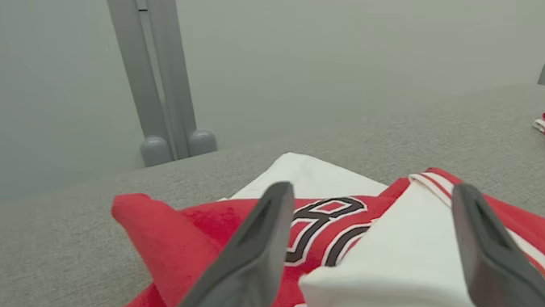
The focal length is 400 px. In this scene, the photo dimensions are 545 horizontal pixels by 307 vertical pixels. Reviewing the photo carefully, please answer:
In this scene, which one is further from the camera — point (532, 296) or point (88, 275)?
point (88, 275)

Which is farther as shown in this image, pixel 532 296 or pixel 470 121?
pixel 470 121

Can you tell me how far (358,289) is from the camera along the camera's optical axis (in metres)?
0.147

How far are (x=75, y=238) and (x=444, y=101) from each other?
0.421m

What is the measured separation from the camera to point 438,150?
365mm

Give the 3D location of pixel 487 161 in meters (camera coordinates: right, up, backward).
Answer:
(0.202, -0.006, -0.342)

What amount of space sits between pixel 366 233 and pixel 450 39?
0.746m

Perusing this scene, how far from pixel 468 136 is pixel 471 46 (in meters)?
0.534

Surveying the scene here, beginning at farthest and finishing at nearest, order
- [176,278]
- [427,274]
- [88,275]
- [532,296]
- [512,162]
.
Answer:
[512,162] → [88,275] → [176,278] → [427,274] → [532,296]

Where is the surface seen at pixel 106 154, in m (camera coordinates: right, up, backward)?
(-0.243, -0.003, -0.657)

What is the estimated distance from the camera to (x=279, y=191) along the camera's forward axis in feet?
0.324

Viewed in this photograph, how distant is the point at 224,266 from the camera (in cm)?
8.1

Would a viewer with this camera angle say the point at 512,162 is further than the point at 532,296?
Yes

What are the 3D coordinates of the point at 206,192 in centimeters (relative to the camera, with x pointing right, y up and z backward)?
(-5.0, -3.1, -32.5)

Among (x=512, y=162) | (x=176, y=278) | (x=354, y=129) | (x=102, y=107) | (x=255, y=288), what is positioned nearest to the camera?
(x=255, y=288)

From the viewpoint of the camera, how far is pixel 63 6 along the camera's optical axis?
21.47 inches

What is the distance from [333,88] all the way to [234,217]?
562 mm

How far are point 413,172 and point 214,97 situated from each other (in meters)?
0.410

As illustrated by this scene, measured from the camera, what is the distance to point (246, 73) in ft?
2.180

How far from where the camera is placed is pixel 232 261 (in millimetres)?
82

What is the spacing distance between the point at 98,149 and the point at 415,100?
0.603 meters

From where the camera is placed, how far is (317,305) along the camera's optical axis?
15.7cm

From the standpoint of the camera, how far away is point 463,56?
82.5cm
